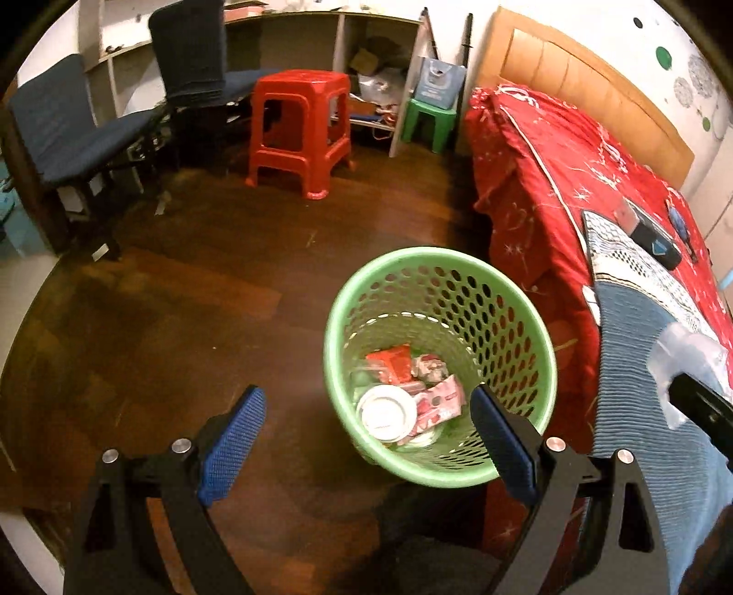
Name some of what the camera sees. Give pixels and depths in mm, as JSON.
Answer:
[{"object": "floor", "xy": [183, 298], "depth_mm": 704}, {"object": "green bin", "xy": [440, 275], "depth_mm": 360}, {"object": "white lid", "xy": [387, 414], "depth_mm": 403}]

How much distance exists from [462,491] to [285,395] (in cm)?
45.2

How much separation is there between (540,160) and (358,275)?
53.1cm

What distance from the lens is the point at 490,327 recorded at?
37.5cm

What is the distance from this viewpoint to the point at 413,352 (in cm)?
49.7

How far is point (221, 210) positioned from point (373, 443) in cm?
101.2

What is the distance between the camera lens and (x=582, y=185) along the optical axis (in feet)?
1.35

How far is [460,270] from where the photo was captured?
346 mm

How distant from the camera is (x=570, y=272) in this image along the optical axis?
30.6cm

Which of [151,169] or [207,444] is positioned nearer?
[207,444]

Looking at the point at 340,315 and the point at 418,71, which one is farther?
the point at 418,71

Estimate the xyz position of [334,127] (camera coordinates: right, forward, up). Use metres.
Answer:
(-0.133, 1.015, 0.785)

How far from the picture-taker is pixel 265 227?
89.1 centimetres

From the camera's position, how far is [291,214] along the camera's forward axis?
0.94 m

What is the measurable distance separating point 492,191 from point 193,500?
2.640 feet

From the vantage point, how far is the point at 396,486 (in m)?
0.53

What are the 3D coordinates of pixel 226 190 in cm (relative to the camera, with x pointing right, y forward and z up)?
(-57.1, 98.1, 49.8)

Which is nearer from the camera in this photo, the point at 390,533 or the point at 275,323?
the point at 390,533
